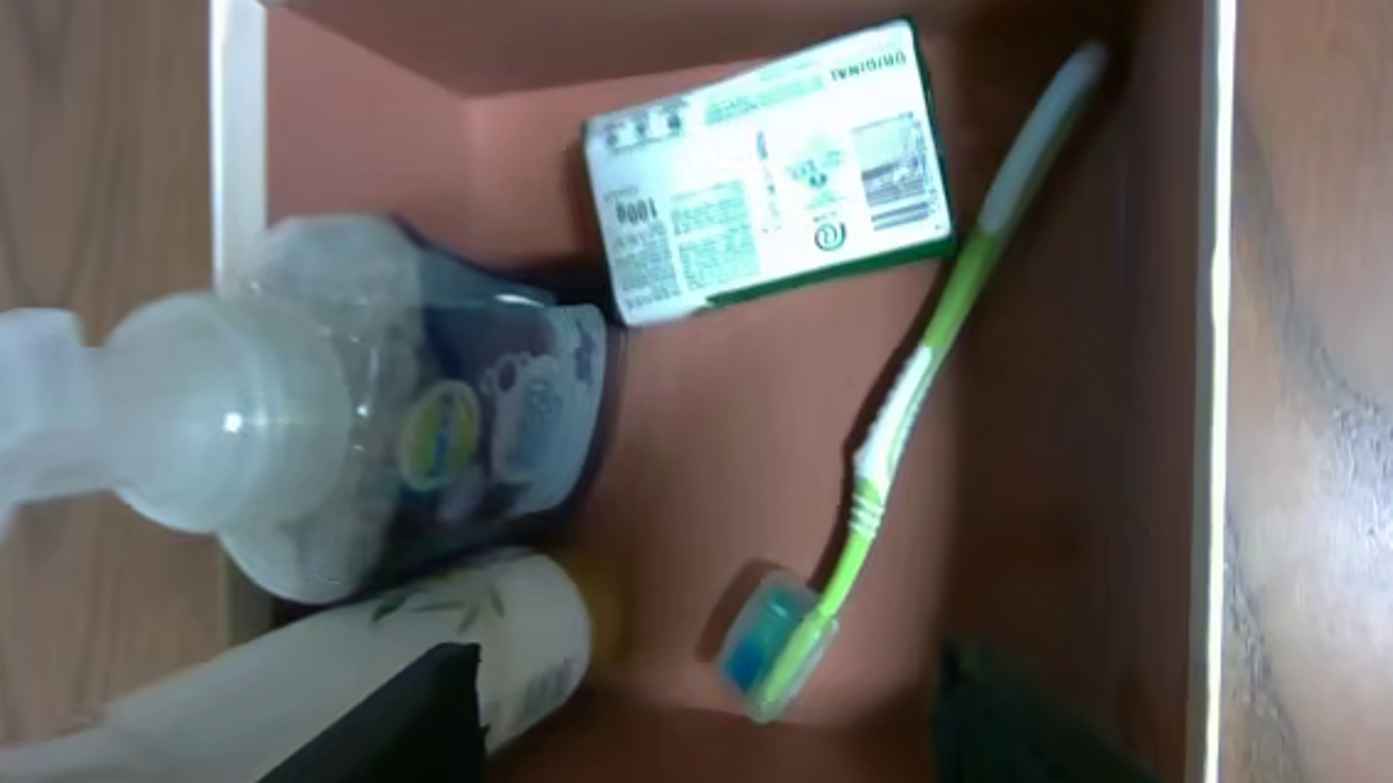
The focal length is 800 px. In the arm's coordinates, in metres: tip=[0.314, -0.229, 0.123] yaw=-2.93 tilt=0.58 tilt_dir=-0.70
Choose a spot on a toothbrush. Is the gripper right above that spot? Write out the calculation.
Toothbrush: pixel (783, 631)
Going straight down, the gripper lands at: (864, 523)
Error right in the picture ≈ -0.021 m
Error up in the picture ≈ -0.031 m
Picture right, in the arm's axes = (cos(yaw), sin(yaw)) = (cos(-2.93), sin(-2.93)) = (-0.978, -0.210)
Picture up, in the arm's axes = (-sin(yaw), cos(yaw)) = (0.210, -0.978)
Move = error right · picture right + error up · picture up = -0.021 · (-0.978, -0.210) + (-0.031) · (0.210, -0.978) = (0.014, 0.035) m
Target = tip + move = (0.314, -0.229) + (0.014, 0.035) = (0.328, -0.194) m
Length of the move = √(0.014² + 0.035²) = 0.038 m
Lined up (within 0.02 m)? 0.038 ≥ 0.02, so no
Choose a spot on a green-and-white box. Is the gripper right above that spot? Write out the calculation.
Green-and-white box: pixel (766, 176)
Going straight down, the gripper lands at: (864, 523)
Error right in the picture ≈ -0.020 m
Error up in the picture ≈ 0.087 m
Picture right, in the arm's axes = (cos(yaw), sin(yaw)) = (cos(-2.93), sin(-2.93)) = (-0.978, -0.210)
Picture up, in the arm's axes = (-sin(yaw), cos(yaw)) = (0.210, -0.978)
Move = error right · picture right + error up · picture up = -0.020 · (-0.978, -0.210) + 0.087 · (0.210, -0.978) = (0.038, -0.081) m
Target = tip + move = (0.314, -0.229) + (0.038, -0.081) = (0.352, -0.310) m
Length of the move = √(0.038² + (-0.081)²) = 0.089 m
Lined up (within 0.02 m)? 0.089 ≥ 0.02, so no
